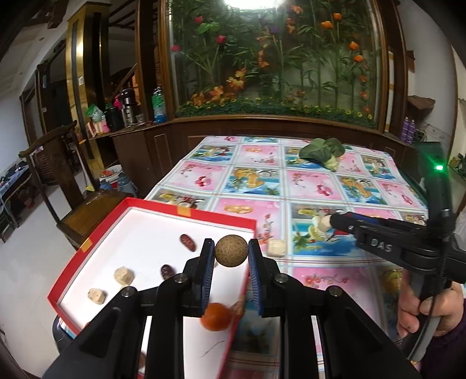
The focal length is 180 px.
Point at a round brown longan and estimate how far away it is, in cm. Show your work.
Position in the image: (231, 251)
Endpoints: (231, 234), (231, 267)
Size in the image = 267 - 234 = 33 px
Actual size ~ 2.2 cm
Depth = focal length * actual size / size in the image = 180 * 2.2 / 33 = 12.0 cm
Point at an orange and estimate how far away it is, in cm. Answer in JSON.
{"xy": [217, 316], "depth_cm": 15.0}
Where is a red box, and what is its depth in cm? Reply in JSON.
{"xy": [186, 210], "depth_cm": 29.5}
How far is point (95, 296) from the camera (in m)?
0.158
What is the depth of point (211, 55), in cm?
104.8
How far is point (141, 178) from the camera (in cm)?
153.1
